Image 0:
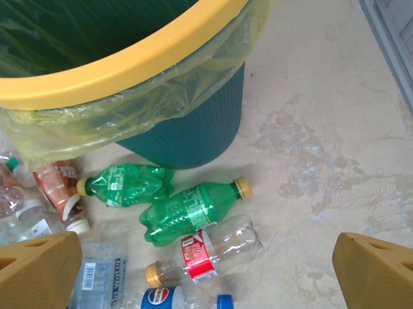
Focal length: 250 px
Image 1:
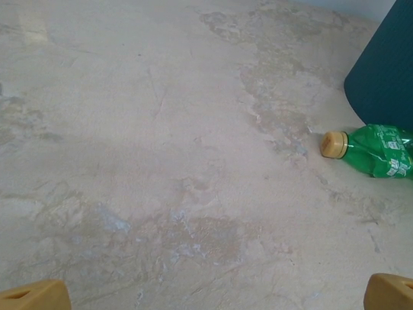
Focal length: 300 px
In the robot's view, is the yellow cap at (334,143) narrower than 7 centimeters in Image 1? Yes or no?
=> Yes
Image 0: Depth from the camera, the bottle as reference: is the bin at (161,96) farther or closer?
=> Closer
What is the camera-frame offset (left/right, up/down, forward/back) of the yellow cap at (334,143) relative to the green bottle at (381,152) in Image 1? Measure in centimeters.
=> Left by 5.3 centimeters, then up by 1.0 centimeters, then forward by 0.1 centimeters
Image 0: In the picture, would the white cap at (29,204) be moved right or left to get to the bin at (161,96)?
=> Right
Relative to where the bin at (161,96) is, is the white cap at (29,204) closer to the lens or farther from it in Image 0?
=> Farther
